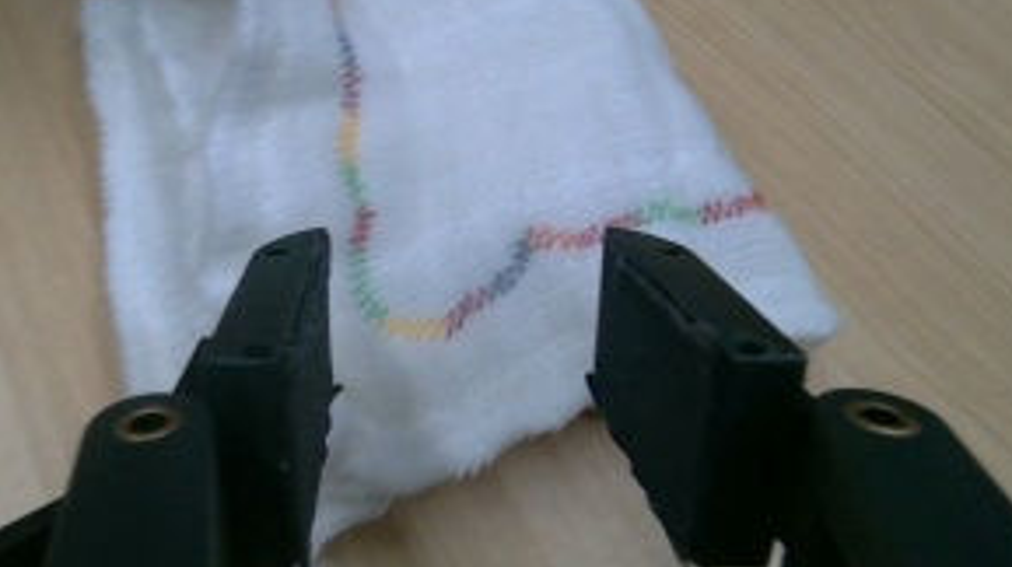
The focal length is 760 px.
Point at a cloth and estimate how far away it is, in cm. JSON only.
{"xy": [379, 71], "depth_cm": 16.4}
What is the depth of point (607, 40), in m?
0.17
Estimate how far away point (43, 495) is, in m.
0.14
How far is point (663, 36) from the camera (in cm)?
22.4
